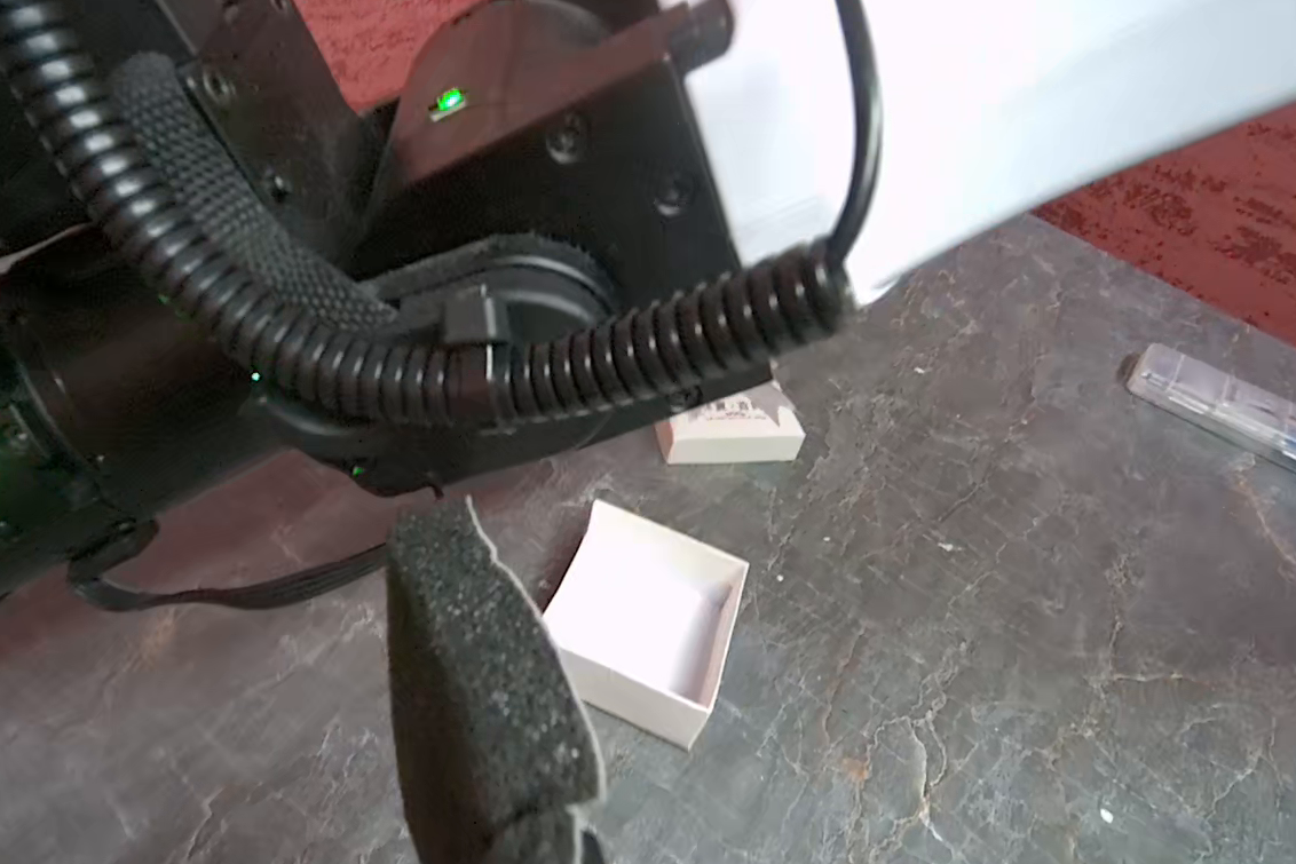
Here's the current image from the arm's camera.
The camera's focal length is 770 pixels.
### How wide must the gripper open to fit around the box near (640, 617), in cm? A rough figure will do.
7 centimeters

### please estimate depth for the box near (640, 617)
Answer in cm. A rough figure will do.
33 centimeters

